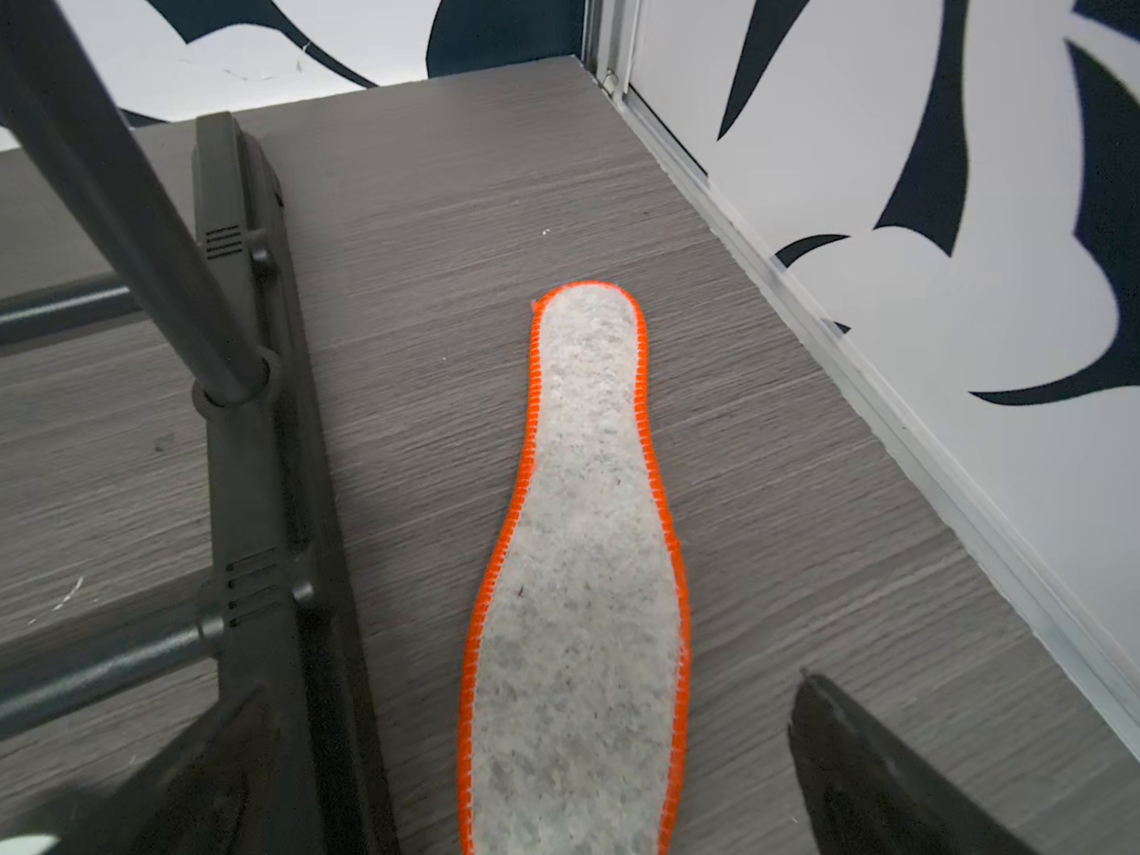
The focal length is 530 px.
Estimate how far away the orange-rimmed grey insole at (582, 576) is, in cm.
19.1
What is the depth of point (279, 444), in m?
0.188
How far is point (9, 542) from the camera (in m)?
0.203
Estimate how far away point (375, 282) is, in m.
0.280
